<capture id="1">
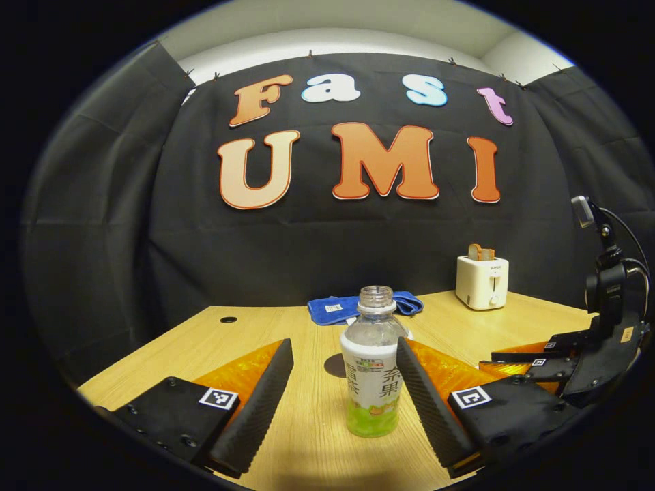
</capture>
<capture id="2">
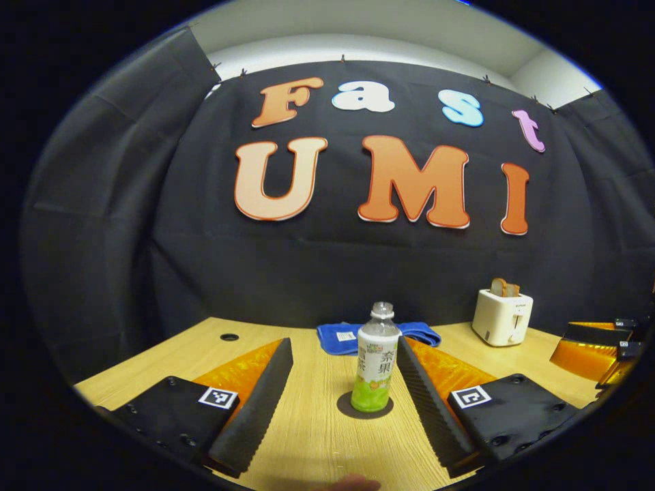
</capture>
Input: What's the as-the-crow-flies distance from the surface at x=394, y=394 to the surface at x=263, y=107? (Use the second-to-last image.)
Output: The Euclidean distance from the surface at x=394, y=394 to the surface at x=263, y=107 measures 37.8 inches.
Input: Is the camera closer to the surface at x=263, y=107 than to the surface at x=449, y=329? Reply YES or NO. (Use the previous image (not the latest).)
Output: NO
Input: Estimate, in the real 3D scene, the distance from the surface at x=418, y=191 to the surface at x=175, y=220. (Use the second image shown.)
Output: The distance of the surface at x=418, y=191 from the surface at x=175, y=220 is about 30.9 inches.
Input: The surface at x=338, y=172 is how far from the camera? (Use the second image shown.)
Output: The scene depth at the surface at x=338, y=172 is 23.3 inches.
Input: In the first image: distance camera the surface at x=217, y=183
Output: The range from the camera to the surface at x=217, y=183 is 25.8 inches.
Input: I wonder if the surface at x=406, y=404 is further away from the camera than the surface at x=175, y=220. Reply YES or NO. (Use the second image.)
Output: NO
